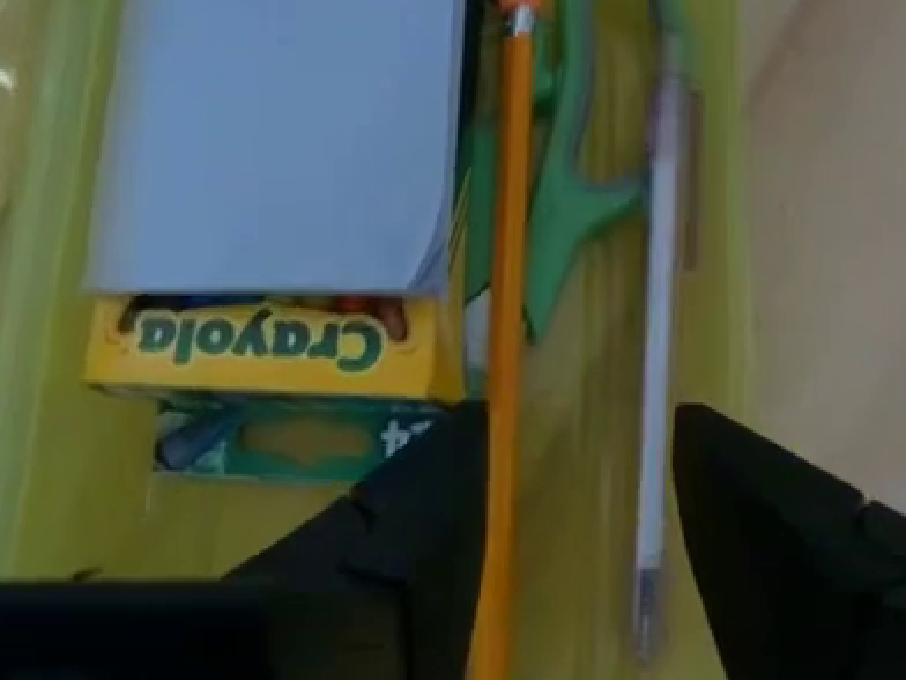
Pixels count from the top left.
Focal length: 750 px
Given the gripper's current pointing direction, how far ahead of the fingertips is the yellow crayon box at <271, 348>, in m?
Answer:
roughly 0.05 m
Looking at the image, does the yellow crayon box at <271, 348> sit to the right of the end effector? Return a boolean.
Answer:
false
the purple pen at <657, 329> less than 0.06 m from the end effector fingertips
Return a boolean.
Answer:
false
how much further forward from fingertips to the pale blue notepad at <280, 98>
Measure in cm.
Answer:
roughly 7 cm
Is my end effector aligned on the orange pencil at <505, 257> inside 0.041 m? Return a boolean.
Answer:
true
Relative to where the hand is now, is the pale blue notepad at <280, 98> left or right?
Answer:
left
